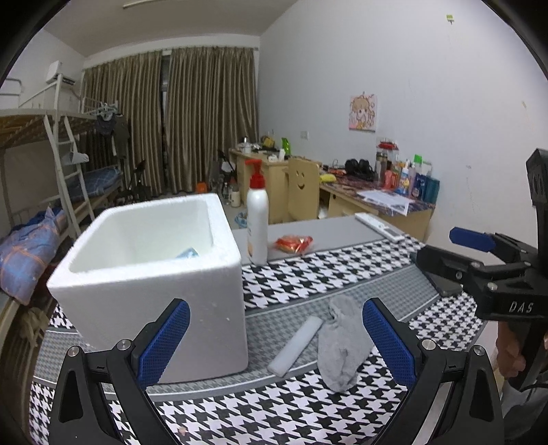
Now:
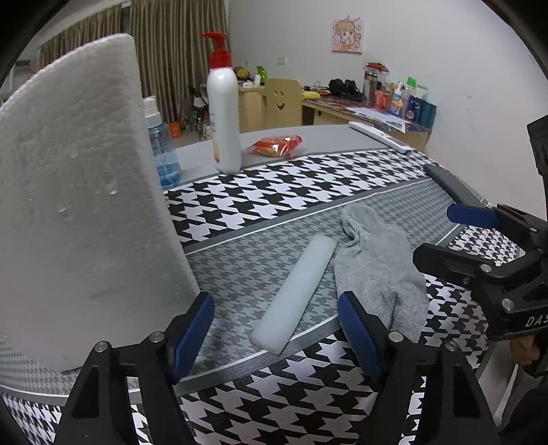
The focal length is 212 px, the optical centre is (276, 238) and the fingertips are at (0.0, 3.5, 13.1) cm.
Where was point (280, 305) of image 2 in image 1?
[285, 353]
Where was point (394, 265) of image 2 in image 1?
[355, 335]
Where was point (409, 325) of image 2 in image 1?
[350, 365]
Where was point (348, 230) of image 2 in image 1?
[331, 313]
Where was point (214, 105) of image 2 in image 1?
[251, 219]
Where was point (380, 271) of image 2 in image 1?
[346, 338]
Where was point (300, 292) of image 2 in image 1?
[297, 347]
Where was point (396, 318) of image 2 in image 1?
[345, 362]
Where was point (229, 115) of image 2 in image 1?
[261, 227]
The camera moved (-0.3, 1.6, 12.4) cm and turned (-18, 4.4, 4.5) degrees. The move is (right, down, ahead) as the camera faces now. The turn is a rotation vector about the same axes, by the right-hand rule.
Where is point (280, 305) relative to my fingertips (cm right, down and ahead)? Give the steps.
Match in image 1: (285, 353)
Lens distortion: too large to triangulate
Depth by eye ≈ 12.8 cm
Right of the camera ≈ 0.3 cm
Down from the camera ≈ 4.3 cm
From the fingertips = (right, down, depth) - fingertips = (0.3, 4.3, 12.8) - (0.0, 3.5, 13.1) = (0.3, 0.8, -0.3) cm
Between the fingers? yes
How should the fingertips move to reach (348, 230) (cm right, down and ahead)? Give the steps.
Match in image 1: (331, 313)
Lens distortion: too large to triangulate
Depth by eye ≈ 18.3 cm
Right of the camera ≈ 6.5 cm
Down from the camera ≈ -0.7 cm
From the fingertips = (right, down, depth) - fingertips = (6.5, -0.7, 18.3) - (0.0, 3.5, 13.1) = (6.5, -4.2, 5.2) cm
Between the fingers? no
